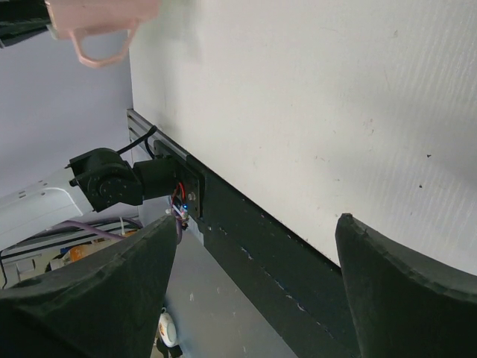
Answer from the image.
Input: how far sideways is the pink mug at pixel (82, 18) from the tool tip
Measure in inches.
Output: left: 7.4
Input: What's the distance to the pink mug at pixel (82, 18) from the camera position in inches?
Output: 13.4
